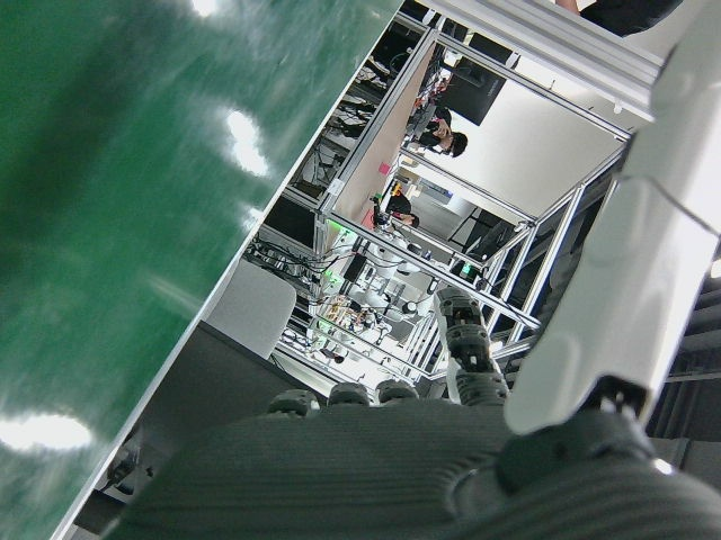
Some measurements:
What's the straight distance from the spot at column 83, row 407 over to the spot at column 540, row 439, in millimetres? ~160 mm.
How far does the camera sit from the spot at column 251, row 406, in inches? ~20.3 in.
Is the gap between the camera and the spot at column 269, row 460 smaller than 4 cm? No.
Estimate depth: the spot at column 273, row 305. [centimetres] ~183.7 cm.
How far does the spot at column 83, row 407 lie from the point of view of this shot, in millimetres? ~178 mm.
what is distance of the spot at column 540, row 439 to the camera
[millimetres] ~74 mm.
